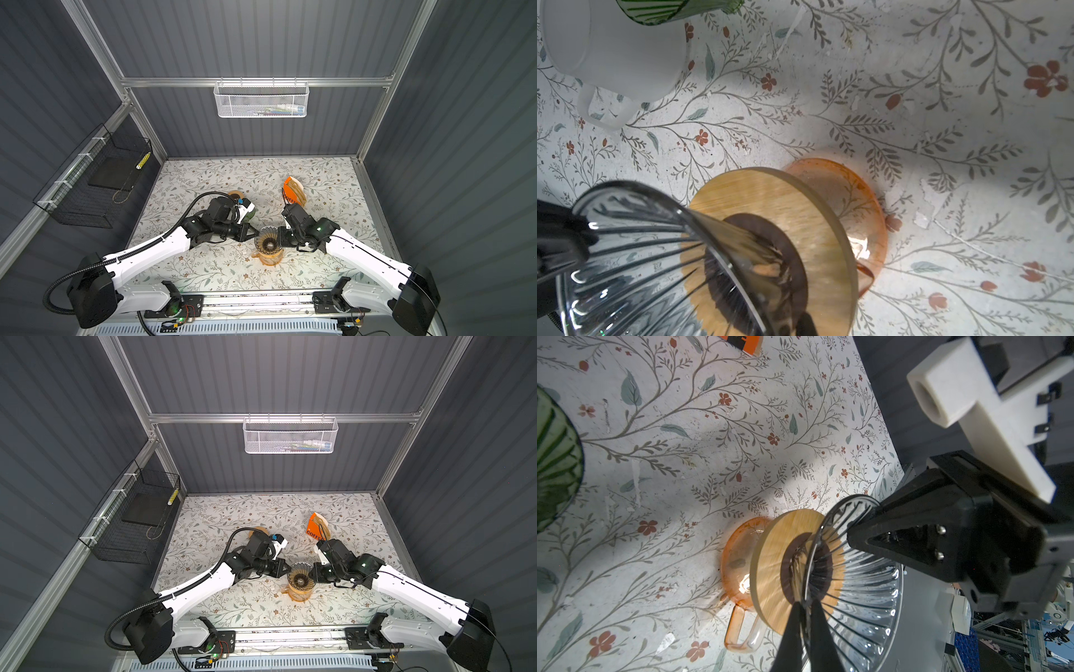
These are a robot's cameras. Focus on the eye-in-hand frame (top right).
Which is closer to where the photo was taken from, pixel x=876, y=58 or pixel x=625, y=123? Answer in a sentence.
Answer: It looks like pixel x=876, y=58 is nearer.
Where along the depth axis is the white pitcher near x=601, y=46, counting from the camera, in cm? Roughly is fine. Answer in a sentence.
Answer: The white pitcher near x=601, y=46 sits about 20 cm away.
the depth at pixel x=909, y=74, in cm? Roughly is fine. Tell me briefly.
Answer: About 19 cm.
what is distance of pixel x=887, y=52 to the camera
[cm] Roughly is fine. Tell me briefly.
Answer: Estimated at 19 cm.
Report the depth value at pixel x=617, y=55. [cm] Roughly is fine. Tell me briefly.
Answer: Approximately 21 cm.
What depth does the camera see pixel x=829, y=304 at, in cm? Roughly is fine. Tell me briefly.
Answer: 12 cm.
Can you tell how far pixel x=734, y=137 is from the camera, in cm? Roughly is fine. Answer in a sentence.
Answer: Its depth is about 25 cm.
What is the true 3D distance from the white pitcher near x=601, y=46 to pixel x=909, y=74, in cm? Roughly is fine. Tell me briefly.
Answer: ~23 cm
